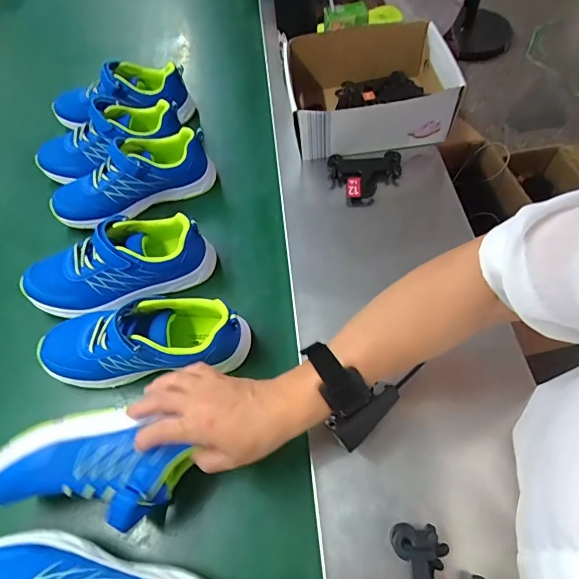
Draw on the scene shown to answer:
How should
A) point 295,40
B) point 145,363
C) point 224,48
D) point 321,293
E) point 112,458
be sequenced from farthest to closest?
point 224,48 → point 295,40 → point 321,293 → point 145,363 → point 112,458

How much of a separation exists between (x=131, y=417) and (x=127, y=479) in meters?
0.052

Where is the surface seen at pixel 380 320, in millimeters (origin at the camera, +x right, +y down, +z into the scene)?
(75, 26, 330)

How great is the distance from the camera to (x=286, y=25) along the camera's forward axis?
0.634m

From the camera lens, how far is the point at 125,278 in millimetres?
496

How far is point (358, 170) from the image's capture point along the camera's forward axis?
57.9 centimetres

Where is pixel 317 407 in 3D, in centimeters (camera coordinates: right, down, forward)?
(2.3, 9.8, 33.1)

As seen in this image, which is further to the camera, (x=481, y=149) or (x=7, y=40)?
(x=7, y=40)

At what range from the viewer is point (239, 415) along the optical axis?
0.336 m

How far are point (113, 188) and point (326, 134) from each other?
1.026ft

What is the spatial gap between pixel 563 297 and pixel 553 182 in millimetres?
1233

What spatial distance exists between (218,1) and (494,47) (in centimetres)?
175.0

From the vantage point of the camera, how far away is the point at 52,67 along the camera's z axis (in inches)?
51.93

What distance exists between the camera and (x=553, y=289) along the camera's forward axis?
0.256 metres

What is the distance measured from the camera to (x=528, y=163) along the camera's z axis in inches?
47.86

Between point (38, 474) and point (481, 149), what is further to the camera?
point (481, 149)

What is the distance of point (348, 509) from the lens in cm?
37.6

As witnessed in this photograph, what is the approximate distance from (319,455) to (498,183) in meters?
0.863

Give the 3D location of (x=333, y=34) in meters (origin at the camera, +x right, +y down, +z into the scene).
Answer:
(0.072, -0.417, 0.655)

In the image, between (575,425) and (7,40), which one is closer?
(575,425)

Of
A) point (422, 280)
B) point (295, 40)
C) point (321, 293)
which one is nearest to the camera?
point (422, 280)

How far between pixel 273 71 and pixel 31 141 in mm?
1172

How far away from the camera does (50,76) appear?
133.7 centimetres
